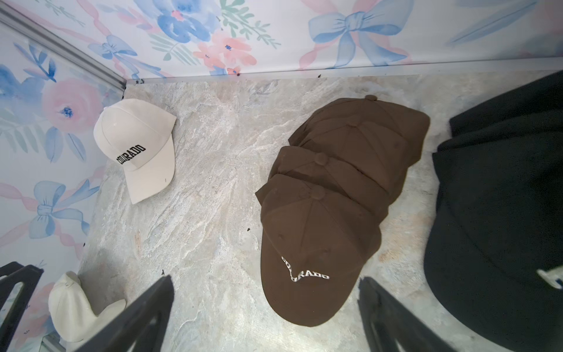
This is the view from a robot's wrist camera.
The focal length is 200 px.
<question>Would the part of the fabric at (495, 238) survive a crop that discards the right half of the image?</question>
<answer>no</answer>
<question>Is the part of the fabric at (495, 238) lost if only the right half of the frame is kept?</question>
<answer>no</answer>
